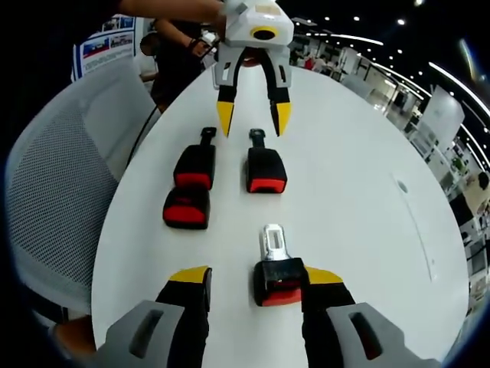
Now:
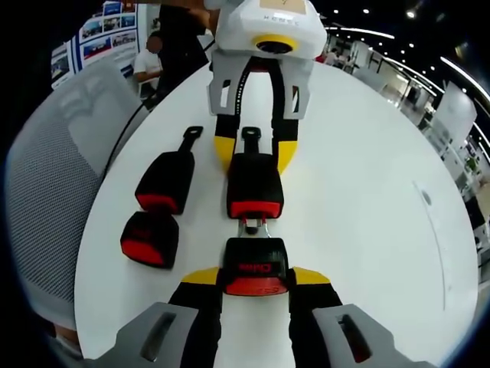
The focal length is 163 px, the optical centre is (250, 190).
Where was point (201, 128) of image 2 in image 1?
[215, 129]
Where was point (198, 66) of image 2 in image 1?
[193, 72]
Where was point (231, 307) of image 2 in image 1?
[256, 258]
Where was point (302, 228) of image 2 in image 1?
[301, 200]
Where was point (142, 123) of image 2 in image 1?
[157, 121]
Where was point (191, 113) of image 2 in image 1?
[202, 116]
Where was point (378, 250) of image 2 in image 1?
[362, 219]
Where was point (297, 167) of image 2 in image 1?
[294, 158]
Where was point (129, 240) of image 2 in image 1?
[173, 206]
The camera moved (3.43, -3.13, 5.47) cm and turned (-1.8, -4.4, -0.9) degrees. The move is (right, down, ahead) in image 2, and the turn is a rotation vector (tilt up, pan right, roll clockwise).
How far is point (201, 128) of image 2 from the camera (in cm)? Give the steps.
Same point in image 1: (215, 129)
Lens distortion: too large to triangulate
Estimated depth ≈ 24.1 cm
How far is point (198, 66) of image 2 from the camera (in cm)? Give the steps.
Same point in image 1: (193, 72)
Lens distortion: too large to triangulate
Estimated depth ≈ 90.5 cm
